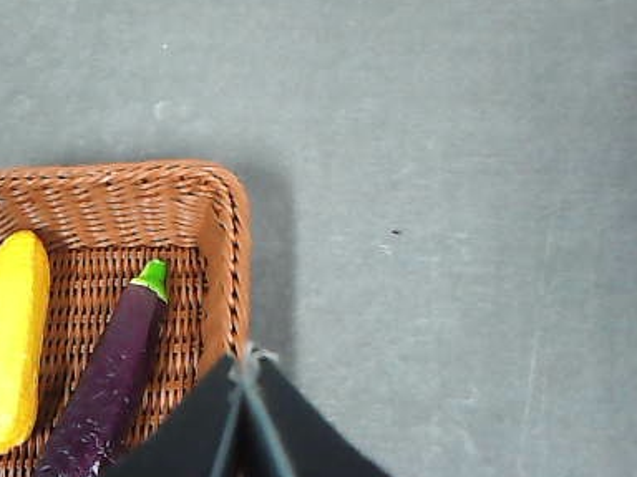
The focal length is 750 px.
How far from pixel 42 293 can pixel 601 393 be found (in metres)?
0.325

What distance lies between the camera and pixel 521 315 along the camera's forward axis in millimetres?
461

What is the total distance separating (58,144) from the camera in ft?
1.664

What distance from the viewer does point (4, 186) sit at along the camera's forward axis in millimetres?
424

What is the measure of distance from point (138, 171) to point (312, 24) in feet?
0.648

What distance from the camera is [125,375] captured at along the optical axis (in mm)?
400

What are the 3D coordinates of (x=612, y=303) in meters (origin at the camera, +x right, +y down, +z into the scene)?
(0.174, 0.039, 0.464)

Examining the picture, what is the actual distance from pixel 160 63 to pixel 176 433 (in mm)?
476

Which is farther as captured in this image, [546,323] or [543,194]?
[543,194]

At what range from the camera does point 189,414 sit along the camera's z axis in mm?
100

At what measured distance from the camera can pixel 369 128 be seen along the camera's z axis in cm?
51.3

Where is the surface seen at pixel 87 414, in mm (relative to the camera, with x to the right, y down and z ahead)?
(-122, 93, 387)

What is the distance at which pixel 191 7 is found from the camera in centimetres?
55.5

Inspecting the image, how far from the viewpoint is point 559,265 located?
47.4 cm

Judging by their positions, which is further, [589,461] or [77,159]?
[77,159]

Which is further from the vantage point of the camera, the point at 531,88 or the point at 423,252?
the point at 531,88

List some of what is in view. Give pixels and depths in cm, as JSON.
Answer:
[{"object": "basket", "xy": [231, 201], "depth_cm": 42.0}, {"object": "corn", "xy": [4, 343], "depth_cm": 40.1}]

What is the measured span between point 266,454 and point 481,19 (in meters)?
0.502
